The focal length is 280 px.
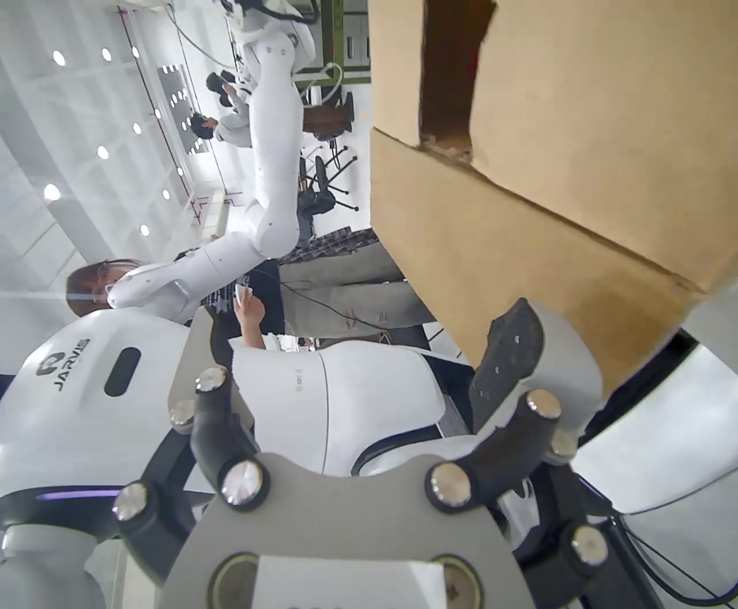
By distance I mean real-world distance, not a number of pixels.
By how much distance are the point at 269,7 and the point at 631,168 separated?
1.434 feet

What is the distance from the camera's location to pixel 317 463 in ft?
1.233

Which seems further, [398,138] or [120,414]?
[120,414]

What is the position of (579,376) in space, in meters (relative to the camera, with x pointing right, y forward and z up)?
(0.058, 0.069, -0.021)

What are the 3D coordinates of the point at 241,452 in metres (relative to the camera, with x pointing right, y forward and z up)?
(-0.028, 0.064, -0.036)

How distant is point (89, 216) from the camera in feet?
13.131

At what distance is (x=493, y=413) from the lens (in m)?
0.079

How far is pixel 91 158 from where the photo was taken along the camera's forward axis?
4.046 m

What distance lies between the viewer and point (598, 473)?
528 millimetres

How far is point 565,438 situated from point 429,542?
4.8 cm

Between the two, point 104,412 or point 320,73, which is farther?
point 320,73

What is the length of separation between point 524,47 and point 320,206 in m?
3.235

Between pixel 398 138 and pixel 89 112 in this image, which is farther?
pixel 89 112

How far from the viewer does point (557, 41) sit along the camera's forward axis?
8.1 centimetres

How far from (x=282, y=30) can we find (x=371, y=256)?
71.3cm

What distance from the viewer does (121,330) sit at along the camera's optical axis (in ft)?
1.184

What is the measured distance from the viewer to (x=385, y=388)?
1.382 ft

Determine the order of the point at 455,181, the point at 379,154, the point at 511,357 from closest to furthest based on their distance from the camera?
the point at 511,357, the point at 455,181, the point at 379,154

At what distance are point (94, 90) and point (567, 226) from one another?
678.5 cm

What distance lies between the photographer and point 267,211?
505 mm

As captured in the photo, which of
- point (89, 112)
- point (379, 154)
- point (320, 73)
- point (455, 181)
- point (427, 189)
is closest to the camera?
point (455, 181)

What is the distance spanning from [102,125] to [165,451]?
655.5cm

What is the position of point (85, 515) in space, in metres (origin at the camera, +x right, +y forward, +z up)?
(-0.297, 0.268, -0.236)
